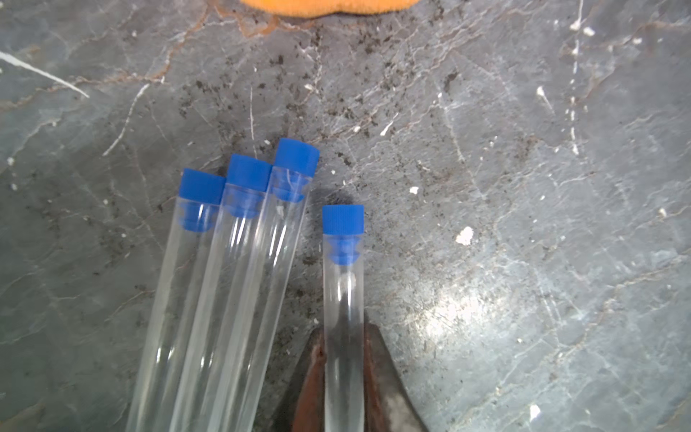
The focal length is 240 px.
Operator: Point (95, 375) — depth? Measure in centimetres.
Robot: 9.5
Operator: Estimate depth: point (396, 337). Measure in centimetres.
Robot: 9.8
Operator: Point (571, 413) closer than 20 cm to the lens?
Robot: Yes.
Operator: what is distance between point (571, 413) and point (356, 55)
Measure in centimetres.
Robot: 16.3
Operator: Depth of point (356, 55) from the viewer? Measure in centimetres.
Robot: 10.0
